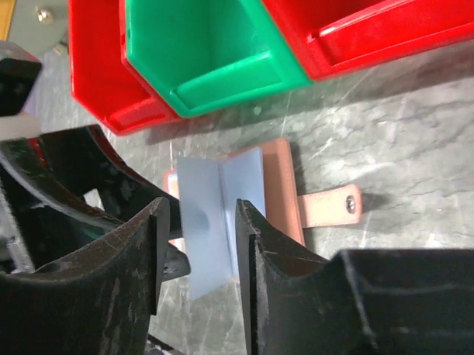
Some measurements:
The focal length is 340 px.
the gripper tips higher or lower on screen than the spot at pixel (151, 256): higher
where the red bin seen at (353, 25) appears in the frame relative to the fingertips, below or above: above
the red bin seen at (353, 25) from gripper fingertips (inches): 4.3
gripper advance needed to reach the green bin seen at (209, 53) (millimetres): 179
